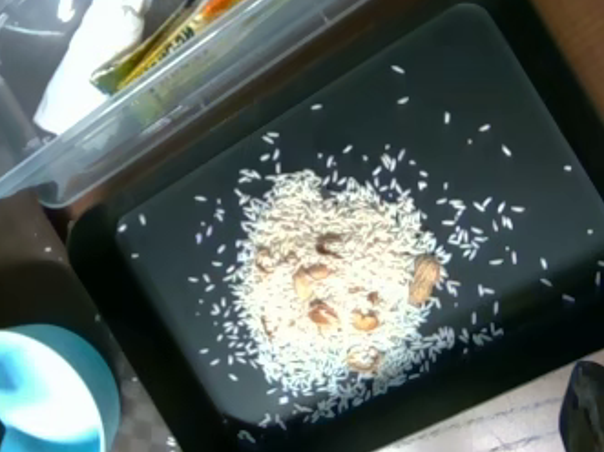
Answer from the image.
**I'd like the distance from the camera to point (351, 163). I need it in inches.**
Roughly 12.9 in from the viewpoint.

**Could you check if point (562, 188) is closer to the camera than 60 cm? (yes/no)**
yes

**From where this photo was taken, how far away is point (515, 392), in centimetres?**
Point (515, 392) sits about 33.3 cm away.

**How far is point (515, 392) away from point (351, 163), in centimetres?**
About 15.3 cm apart.

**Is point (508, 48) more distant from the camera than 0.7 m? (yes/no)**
no

